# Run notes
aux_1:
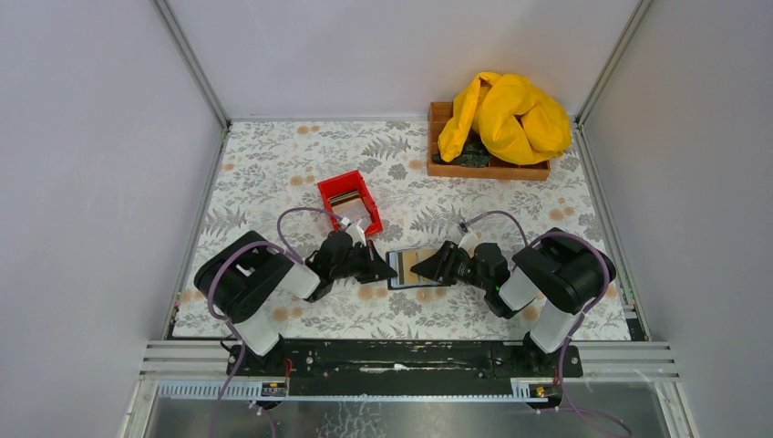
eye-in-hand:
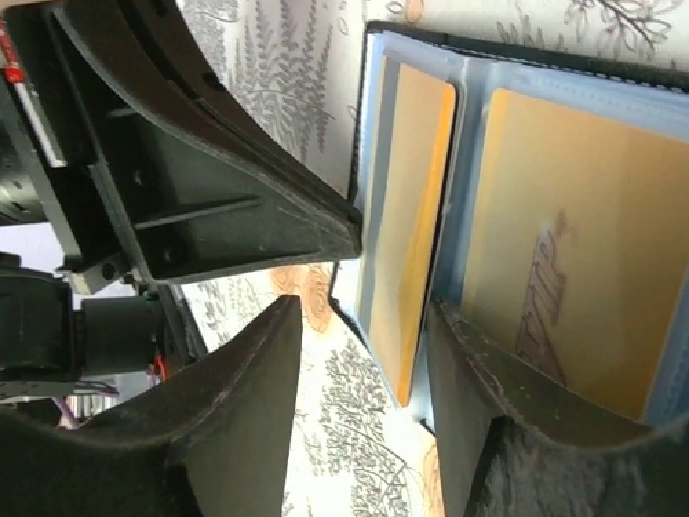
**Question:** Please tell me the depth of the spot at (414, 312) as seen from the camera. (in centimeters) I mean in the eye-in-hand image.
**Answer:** 15.4 cm.

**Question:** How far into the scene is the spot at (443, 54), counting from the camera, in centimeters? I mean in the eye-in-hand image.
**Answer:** 13.8 cm.

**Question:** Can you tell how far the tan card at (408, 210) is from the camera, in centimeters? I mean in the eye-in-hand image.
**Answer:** 15.4 cm.

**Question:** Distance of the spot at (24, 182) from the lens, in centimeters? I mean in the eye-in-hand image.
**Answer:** 22.6 cm.

